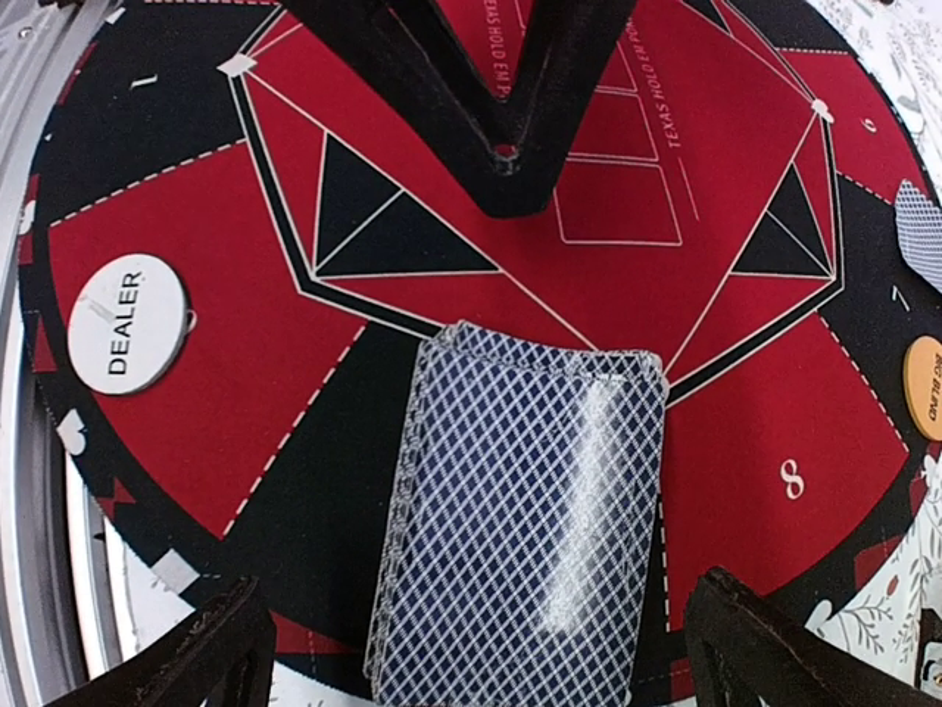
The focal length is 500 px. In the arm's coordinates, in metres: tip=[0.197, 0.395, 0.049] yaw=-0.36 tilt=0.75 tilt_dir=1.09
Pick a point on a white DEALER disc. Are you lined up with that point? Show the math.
White DEALER disc: pixel (128, 312)
Where the gripper would land if lowered vertically: (475, 597)
Error right in the image: about -0.108 m
Error up in the image: about 0.076 m
Image right, in the arm's axes = (cos(yaw), sin(yaw)) = (cos(-0.36), sin(-0.36)) = (0.936, -0.352)
Image up, in the arm's axes = (-sin(yaw), cos(yaw)) = (0.352, 0.936)
Move = error right * image right + error up * image up = -0.108 * (0.936, -0.352) + 0.076 * (0.352, 0.936) = (-0.074, 0.109) m
Target = tip + move = (0.197, 0.395) + (-0.074, 0.109) = (0.123, 0.504) m
Distance to move = sqrt((-0.074)^2 + 0.109^2) = 0.132 m
Lined up (within 0.02 m)? 0.132 >= 0.02, so no
